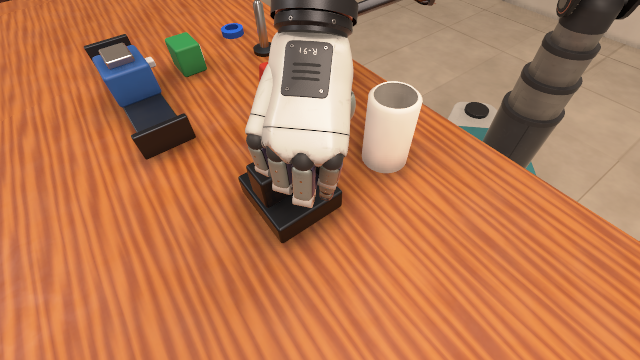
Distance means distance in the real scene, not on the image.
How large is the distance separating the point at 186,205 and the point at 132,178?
0.110 m

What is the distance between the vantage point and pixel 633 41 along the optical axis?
6.837ft

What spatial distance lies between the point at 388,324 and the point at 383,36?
2.293 meters

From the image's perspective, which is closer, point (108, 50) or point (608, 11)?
point (108, 50)

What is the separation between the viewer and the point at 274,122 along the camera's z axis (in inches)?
8.77

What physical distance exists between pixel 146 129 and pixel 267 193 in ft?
0.805

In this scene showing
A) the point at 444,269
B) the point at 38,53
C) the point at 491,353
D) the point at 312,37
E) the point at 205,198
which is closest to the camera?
the point at 312,37

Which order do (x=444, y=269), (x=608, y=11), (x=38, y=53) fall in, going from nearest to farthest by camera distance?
(x=444, y=269)
(x=608, y=11)
(x=38, y=53)

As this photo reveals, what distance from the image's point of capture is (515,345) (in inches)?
12.88

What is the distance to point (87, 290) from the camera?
1.230 ft

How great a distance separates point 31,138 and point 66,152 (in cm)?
8.7

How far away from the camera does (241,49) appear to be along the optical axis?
72.2 cm

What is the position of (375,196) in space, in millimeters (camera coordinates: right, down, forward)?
(79, 23, 451)

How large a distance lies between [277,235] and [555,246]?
347 mm

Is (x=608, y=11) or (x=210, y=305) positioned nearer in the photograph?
(x=210, y=305)

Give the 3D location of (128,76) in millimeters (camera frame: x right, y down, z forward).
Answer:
(-323, -175, 536)

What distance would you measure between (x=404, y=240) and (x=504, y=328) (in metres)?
0.138

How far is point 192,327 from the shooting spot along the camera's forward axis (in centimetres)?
34.6

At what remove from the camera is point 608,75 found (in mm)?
1902

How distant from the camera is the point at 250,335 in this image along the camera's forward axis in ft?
1.113

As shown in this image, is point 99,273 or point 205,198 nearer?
point 99,273

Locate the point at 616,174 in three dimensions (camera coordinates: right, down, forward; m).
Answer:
(1.328, -0.025, 1.422)

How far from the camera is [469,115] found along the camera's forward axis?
1366mm
